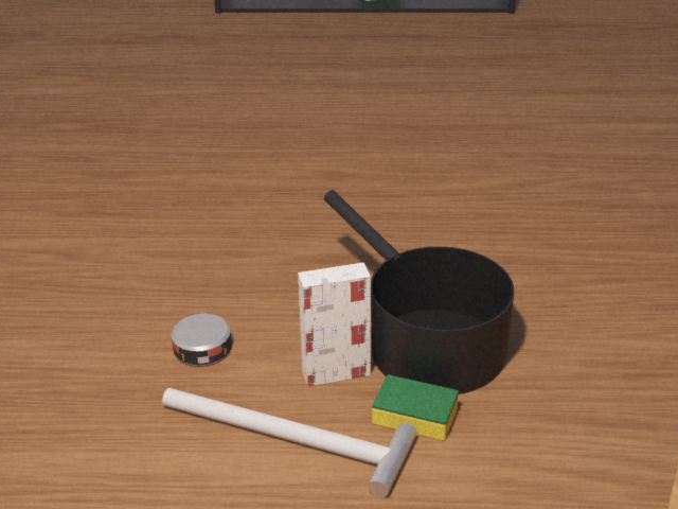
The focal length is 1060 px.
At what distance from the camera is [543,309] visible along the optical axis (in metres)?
1.611

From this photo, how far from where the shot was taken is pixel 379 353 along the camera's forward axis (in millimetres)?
1478

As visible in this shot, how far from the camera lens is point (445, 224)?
1.813m

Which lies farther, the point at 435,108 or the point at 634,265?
the point at 435,108

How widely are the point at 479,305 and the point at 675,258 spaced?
37.5 cm

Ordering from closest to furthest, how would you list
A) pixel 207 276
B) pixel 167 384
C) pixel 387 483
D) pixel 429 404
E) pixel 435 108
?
pixel 387 483
pixel 429 404
pixel 167 384
pixel 207 276
pixel 435 108

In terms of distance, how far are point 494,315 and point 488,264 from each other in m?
0.081

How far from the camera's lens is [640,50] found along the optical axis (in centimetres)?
240.8

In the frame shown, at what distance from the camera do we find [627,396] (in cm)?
144.6

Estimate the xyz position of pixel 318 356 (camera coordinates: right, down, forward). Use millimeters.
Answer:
(-28, 140, 1448)

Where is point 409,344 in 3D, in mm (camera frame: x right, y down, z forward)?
(94, 120, 1416)

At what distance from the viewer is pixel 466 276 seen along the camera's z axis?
1562 millimetres

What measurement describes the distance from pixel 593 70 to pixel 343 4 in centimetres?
66.8

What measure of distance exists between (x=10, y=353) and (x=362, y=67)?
1.115 m

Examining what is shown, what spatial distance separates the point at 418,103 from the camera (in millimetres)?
2199

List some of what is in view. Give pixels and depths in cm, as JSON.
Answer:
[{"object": "hammer", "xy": [306, 435], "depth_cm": 136.2}, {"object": "box", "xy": [335, 323], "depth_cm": 142.3}, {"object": "pot", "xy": [438, 303], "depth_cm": 160.2}, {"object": "sponge", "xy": [415, 406], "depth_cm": 138.5}]

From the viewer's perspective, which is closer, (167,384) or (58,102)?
(167,384)

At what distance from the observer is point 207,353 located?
1499 mm
